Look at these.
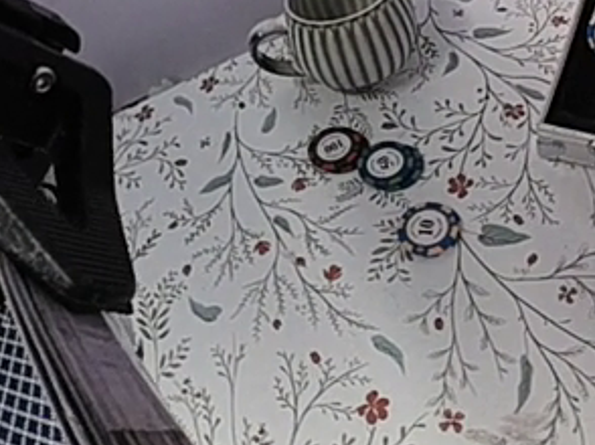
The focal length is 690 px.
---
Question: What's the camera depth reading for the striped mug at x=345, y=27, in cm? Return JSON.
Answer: {"estimate_cm": 48}

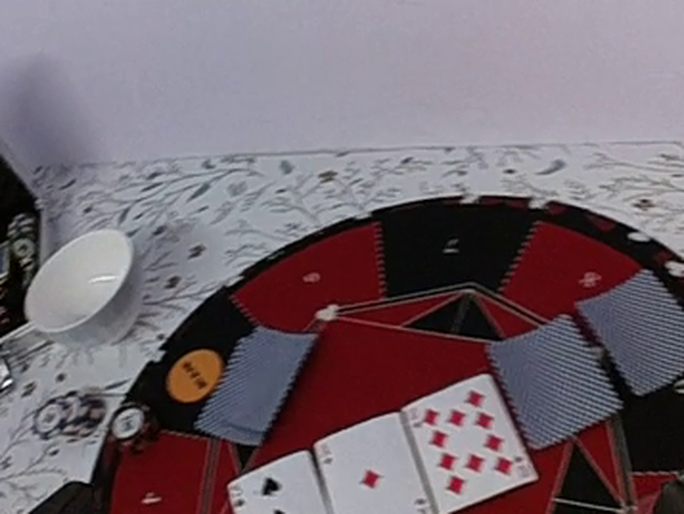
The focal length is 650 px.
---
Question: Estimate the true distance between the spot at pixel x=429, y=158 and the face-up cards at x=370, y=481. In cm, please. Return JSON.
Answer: {"estimate_cm": 32}

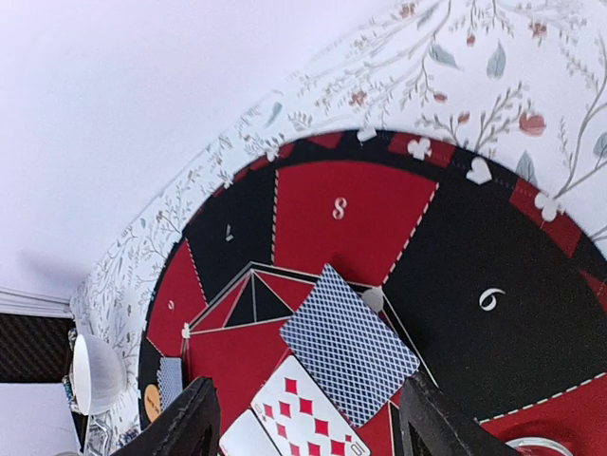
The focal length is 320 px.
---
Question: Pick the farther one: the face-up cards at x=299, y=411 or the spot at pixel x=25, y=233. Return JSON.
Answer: {"estimate": "spot at pixel x=25, y=233"}

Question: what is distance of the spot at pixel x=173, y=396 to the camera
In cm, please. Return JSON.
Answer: {"estimate_cm": 28}

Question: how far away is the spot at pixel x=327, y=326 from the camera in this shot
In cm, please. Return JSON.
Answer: {"estimate_cm": 19}

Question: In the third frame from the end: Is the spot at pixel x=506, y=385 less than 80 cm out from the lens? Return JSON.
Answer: {"estimate": true}

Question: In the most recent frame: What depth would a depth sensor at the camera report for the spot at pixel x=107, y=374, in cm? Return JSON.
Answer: {"estimate_cm": 34}

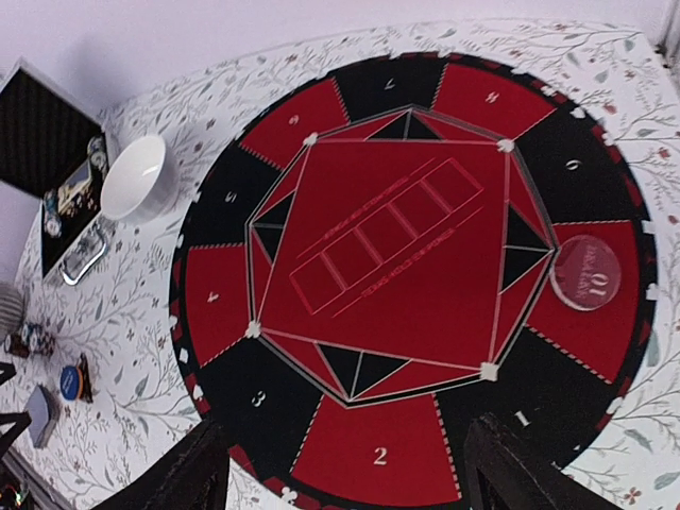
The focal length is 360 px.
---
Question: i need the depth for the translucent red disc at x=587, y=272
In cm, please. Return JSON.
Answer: {"estimate_cm": 24}

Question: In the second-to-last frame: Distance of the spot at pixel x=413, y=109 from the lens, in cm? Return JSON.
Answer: {"estimate_cm": 19}

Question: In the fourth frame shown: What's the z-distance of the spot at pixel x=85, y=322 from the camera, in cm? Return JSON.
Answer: {"estimate_cm": 41}

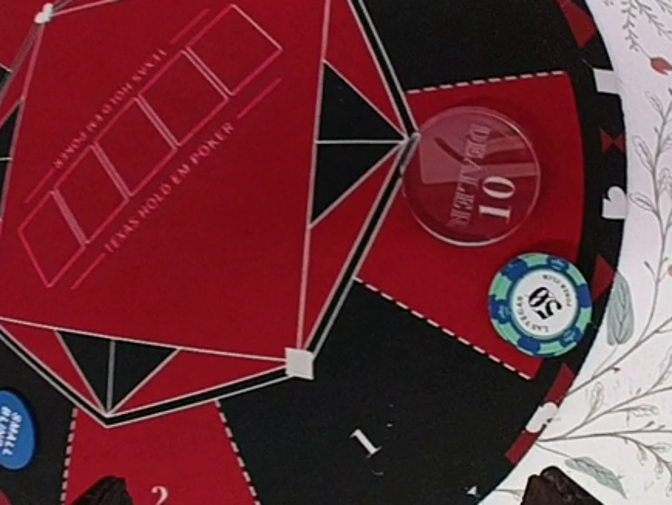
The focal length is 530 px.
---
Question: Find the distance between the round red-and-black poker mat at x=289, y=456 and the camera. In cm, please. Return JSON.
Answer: {"estimate_cm": 23}

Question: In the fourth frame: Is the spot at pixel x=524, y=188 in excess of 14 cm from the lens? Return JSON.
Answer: {"estimate": true}

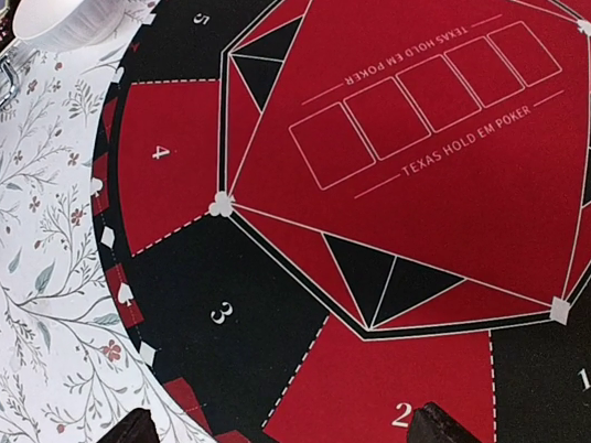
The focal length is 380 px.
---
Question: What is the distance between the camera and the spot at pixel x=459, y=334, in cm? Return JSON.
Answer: {"estimate_cm": 18}

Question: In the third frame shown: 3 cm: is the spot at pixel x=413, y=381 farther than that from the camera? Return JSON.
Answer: {"estimate": true}

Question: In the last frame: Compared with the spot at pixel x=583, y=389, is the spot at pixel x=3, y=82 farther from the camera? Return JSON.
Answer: {"estimate": true}

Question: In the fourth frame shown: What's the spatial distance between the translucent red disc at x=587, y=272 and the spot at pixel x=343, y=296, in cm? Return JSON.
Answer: {"estimate_cm": 20}

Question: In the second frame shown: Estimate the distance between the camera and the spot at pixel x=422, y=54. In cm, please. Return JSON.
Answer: {"estimate_cm": 53}

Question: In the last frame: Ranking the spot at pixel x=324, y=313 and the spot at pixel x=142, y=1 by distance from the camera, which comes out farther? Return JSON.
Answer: {"estimate": "spot at pixel x=142, y=1"}

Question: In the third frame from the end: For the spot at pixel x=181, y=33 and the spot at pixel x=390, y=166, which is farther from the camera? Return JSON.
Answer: {"estimate": "spot at pixel x=181, y=33"}

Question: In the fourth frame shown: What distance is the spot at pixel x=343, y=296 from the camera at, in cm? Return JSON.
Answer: {"estimate_cm": 30}

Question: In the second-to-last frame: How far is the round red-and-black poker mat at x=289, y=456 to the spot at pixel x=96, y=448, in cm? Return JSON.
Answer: {"estimate_cm": 11}

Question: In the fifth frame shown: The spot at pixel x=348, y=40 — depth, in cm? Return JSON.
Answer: {"estimate_cm": 24}

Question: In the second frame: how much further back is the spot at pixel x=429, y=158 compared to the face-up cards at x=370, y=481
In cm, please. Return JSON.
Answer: {"estimate_cm": 20}

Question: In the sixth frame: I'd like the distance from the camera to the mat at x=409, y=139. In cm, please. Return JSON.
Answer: {"estimate_cm": 21}

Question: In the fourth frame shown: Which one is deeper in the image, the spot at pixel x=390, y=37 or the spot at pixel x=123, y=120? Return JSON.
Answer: {"estimate": "spot at pixel x=123, y=120"}

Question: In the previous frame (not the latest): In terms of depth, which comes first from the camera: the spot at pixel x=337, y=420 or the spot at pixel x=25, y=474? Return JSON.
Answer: {"estimate": "spot at pixel x=337, y=420"}

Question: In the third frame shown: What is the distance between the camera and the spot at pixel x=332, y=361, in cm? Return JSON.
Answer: {"estimate_cm": 19}

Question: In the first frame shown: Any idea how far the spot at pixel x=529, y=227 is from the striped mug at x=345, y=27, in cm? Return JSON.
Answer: {"estimate_cm": 19}

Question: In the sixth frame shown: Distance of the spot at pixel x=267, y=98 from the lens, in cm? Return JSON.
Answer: {"estimate_cm": 23}

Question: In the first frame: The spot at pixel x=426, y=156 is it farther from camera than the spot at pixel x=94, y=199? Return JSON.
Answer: {"estimate": true}

